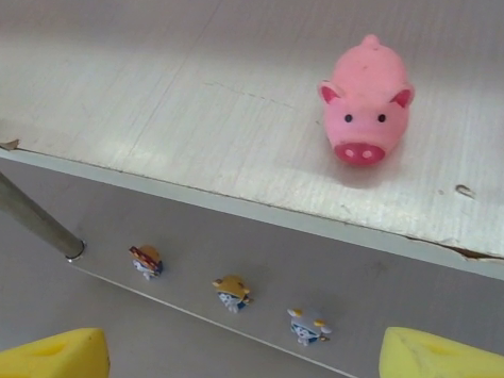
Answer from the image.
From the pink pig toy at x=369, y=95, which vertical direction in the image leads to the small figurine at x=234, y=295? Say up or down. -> down
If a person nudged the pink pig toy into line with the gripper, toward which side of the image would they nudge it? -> left
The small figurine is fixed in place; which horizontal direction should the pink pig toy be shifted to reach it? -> left
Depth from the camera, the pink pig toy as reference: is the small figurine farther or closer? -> farther
